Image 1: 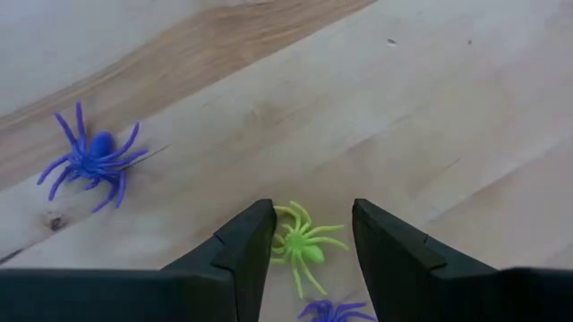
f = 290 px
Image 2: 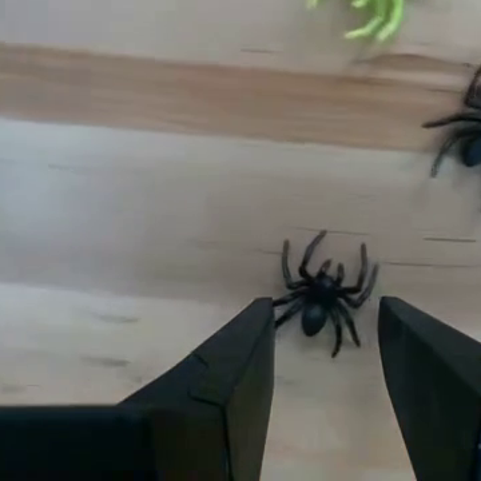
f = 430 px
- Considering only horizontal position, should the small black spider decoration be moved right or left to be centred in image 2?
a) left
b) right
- a)
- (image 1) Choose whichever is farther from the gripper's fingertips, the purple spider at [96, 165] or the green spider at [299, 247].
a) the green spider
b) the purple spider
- b)
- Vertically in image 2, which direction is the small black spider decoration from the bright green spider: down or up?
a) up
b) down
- b)
